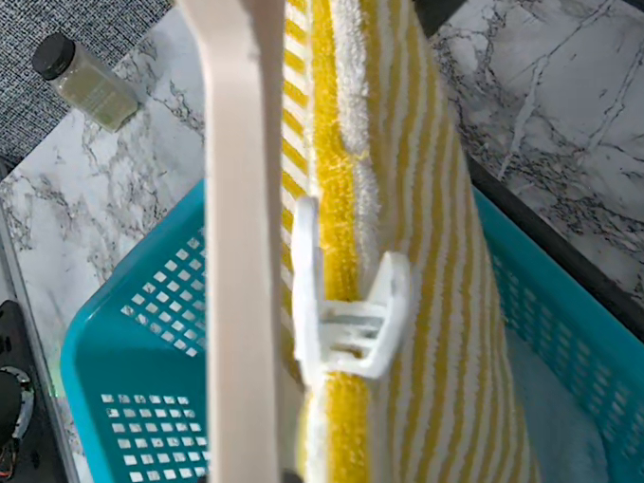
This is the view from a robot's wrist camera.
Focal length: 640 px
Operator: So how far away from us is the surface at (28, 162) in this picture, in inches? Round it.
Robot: approximately 27 inches
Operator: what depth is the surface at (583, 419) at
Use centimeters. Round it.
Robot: approximately 36 centimeters
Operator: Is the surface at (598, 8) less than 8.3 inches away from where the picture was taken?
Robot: no
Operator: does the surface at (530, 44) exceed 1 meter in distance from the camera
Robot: no
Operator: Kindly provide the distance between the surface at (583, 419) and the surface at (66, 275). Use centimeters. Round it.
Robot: approximately 45 centimeters
